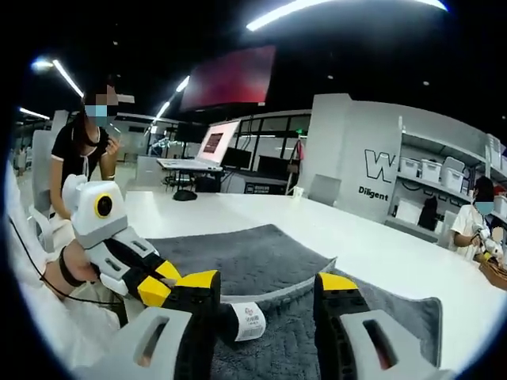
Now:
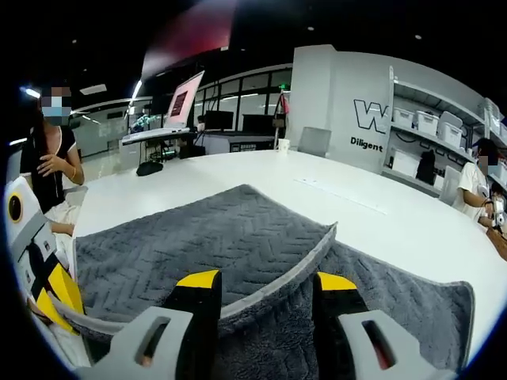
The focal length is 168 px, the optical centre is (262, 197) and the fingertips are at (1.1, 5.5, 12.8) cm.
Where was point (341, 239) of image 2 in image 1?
[339, 267]
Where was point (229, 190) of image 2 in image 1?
[260, 226]
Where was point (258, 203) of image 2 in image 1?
[281, 238]
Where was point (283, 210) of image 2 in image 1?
[299, 244]
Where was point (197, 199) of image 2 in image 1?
[234, 229]
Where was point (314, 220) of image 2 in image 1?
[321, 254]
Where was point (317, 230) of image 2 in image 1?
[323, 260]
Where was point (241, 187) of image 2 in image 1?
[268, 225]
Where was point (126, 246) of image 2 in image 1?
[188, 253]
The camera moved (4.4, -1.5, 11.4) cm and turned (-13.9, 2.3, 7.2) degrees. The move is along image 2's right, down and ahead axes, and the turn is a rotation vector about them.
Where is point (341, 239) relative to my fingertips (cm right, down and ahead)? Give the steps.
Same point in image 1: (339, 267)
Lens distortion: too large to triangulate
Depth by eye ≈ 23.2 cm
Right of the camera ≈ 12.1 cm
Down from the camera ≈ 6.4 cm
Offset = (right, down, depth) − fingertips = (12.1, 6.4, 23.2) − (1.1, 5.5, 12.8) = (11.0, 0.9, 10.4) cm
Between the fingers? no
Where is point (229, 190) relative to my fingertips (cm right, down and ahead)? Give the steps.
Same point in image 1: (260, 226)
Lens distortion: small
With the camera's turn undone = (260, 226) rotated by (13.9, -2.3, -7.2) degrees = (254, 185)
Shift in x = 254 − 229 = 25 px
Pixels from centre = 254 − 262 = -8 px
Depth = (focal length × move right − pixels from centre × move ahead) / shift = (168 × 4.4 − (-8) × 11.4) / 25 = (739.2 − (-91.2)) / 25 = 830.4 / 25 = 33.2 cm
Right of the camera = (x − centre x) × depth / focal length = (229 − 262) × 33.2 / 168 = -6.5 cm
Down from the camera = (y − centre y) × depth / focal length = (190 − 197) × 33.2 / 168 = -1.4 cm
Offset = (right, down, depth) − fingertips = (-6.5, -1.4, 33.2) − (1.1, 5.5, 12.8) = (-7.6, -6.9, 20.4) cm
Between the fingers? no
